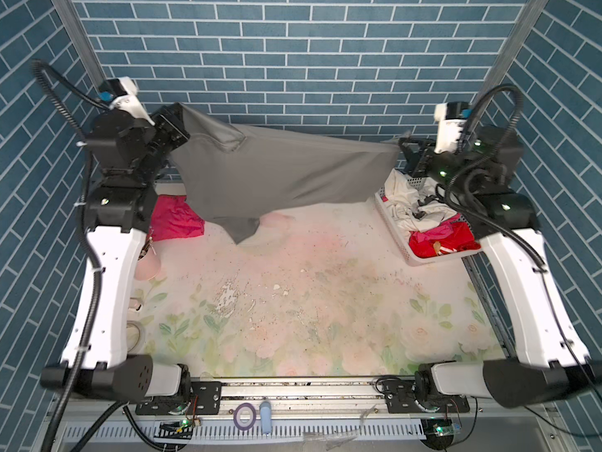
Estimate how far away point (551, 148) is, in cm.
74.7
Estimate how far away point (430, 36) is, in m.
0.848
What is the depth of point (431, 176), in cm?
57.8
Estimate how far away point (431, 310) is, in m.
0.896
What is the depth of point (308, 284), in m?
0.958
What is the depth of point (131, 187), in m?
0.468
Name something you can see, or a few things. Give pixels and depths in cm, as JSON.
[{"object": "magenta garment in basket", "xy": [430, 234], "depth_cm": 101.0}]
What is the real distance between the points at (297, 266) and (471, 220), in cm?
60.5
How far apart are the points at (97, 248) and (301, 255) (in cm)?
70.1
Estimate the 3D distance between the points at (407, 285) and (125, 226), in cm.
84.1
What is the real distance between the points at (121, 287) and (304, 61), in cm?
78.1
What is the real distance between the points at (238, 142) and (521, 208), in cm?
52.2
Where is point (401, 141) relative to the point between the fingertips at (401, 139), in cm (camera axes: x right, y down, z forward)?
-0.2, 0.5, -0.6
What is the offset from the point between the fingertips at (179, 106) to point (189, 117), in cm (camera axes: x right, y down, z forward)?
1.4, 1.6, 1.8
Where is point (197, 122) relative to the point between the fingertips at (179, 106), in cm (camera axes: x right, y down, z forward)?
2.9, 2.5, 1.9
